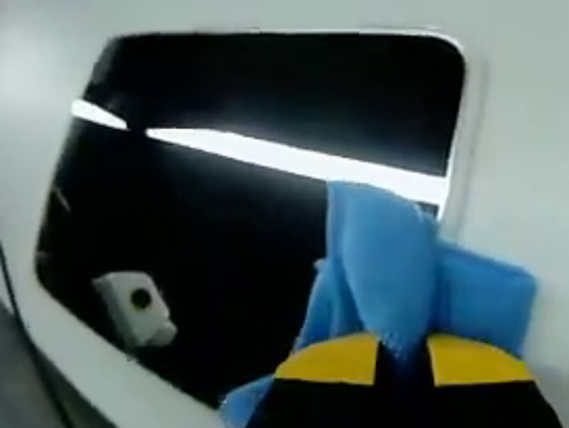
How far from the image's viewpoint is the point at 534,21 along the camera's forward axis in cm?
12.8

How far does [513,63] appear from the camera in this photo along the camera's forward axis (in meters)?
0.130

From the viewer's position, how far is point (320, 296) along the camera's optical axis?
13.1cm

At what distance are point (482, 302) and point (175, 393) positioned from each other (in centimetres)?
13.6

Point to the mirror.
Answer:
(256,169)

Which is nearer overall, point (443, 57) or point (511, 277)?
point (511, 277)

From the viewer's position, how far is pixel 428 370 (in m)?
0.093

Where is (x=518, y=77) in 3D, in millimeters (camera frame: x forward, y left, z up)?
(129, -79, 45)

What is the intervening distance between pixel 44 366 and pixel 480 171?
26.5cm

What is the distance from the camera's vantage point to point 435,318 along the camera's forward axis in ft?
0.356

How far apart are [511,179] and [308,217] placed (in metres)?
0.071

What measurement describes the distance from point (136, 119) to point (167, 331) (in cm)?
10.7

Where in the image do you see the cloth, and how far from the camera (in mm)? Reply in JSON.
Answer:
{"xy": [399, 273], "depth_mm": 111}

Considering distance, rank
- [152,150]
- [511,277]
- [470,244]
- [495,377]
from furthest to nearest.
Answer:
[152,150] → [470,244] → [511,277] → [495,377]

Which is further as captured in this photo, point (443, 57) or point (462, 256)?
point (443, 57)

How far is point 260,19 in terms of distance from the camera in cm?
19.3

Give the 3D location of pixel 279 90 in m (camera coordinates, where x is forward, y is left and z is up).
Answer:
(0.173, 0.003, 0.050)

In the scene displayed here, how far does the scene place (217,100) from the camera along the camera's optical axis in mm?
190

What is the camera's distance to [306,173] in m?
0.159
